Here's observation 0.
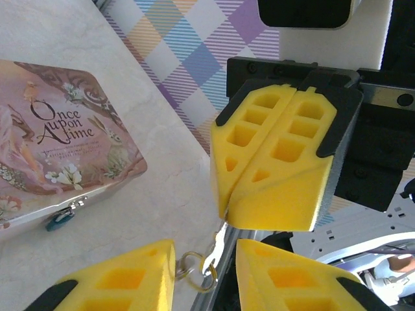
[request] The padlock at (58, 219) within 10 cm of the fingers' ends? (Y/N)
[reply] N.
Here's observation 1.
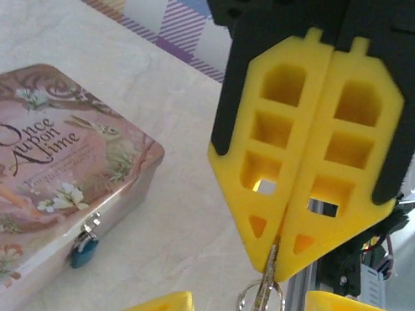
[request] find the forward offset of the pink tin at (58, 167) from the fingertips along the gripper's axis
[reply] 20.6 cm in the pointing direction.
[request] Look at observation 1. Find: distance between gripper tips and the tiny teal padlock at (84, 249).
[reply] Around 26.1 cm to the tiny teal padlock at (84, 249).
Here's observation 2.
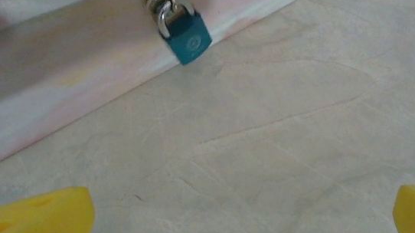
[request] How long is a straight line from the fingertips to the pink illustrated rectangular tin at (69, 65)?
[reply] Looks like 10.9 cm.
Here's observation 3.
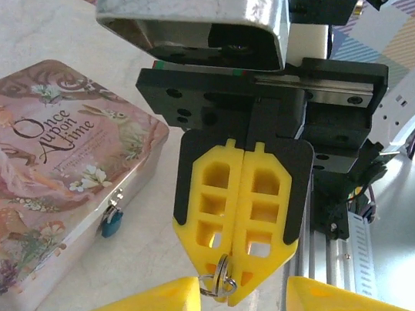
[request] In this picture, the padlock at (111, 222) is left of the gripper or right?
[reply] Easy: left.
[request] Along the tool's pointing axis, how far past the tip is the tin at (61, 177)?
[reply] Roughly 19.0 cm ahead of the tips.
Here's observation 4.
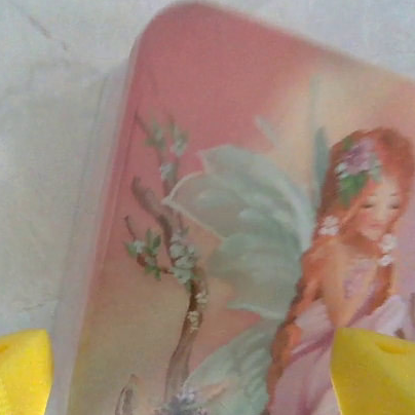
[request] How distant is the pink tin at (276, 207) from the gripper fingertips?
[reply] Looks like 4.1 cm.
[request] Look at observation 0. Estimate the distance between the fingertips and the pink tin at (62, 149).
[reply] 24.8 cm from the fingertips.
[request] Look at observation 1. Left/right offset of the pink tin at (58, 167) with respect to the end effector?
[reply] Around 17.1 cm left.
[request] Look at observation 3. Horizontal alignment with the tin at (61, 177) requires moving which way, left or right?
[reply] Left!
